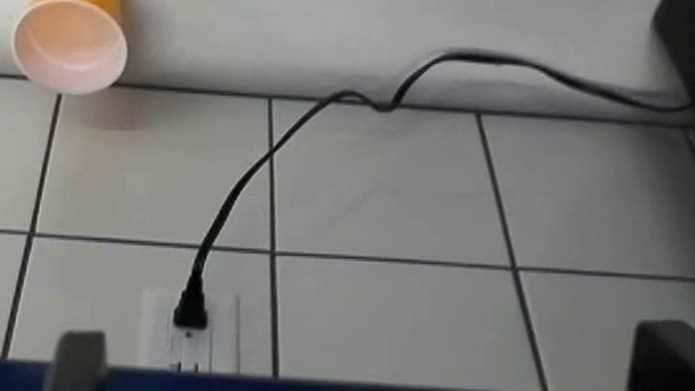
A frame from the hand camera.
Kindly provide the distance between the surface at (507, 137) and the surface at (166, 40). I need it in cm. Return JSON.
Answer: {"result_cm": 33.9}
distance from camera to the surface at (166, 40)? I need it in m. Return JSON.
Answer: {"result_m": 0.895}
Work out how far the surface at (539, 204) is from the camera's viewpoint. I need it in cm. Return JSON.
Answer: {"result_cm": 91.3}
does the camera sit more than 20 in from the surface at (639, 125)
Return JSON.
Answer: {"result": true}
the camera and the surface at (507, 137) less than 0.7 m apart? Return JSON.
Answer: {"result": false}
